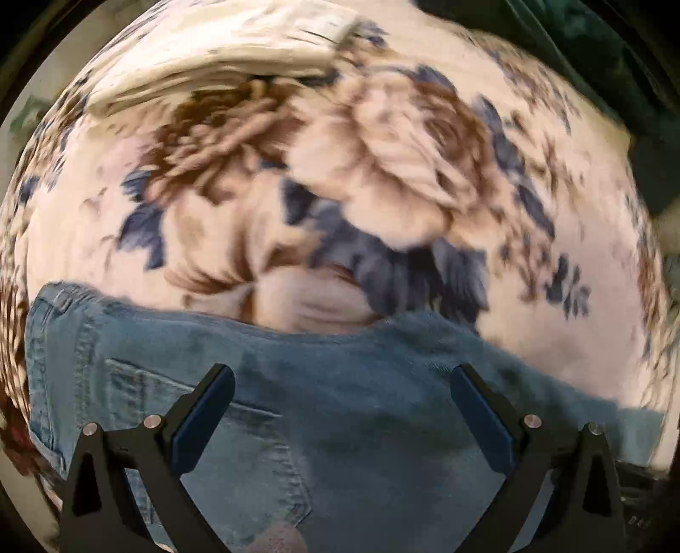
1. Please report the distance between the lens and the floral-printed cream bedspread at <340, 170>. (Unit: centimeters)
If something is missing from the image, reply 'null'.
16.5 cm
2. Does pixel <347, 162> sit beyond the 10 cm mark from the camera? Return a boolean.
true
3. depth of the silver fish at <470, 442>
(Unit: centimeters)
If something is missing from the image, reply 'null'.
null
